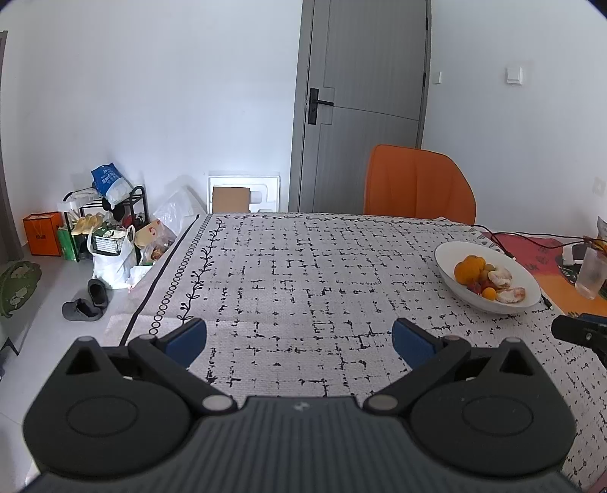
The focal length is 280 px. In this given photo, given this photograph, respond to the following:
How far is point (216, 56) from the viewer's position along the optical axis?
1.338 m

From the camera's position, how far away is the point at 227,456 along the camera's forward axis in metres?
0.042

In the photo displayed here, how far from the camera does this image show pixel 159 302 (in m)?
0.321

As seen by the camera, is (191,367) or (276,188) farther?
(276,188)

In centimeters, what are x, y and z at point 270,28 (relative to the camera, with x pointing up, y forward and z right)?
(135.0, 129.0, -18.5)

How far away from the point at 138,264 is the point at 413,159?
1.573 m

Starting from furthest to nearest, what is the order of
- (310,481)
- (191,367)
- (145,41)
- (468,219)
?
1. (145,41)
2. (468,219)
3. (191,367)
4. (310,481)

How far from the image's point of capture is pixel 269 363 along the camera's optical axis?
10.26 inches

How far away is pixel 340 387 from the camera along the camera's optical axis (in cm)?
24.0

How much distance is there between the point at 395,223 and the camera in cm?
62.1

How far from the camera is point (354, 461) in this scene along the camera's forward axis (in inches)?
1.63

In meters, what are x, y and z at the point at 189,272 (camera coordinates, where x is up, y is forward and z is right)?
(-0.028, 0.388, -0.164)

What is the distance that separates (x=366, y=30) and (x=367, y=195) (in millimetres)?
1356

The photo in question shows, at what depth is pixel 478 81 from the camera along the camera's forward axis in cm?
103.8

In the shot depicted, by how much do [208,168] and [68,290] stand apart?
1225 mm

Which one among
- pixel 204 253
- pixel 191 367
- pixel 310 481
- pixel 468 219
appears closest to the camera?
pixel 310 481

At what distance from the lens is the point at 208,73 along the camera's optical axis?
1386mm

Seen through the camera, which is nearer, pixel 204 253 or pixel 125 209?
pixel 204 253

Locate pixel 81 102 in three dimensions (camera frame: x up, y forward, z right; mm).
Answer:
(1040, 1284, -1514)

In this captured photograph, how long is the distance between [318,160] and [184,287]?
1.523m

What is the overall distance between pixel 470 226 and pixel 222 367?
67.7 cm

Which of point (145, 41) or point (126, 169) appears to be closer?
point (145, 41)

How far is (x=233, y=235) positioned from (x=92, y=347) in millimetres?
445
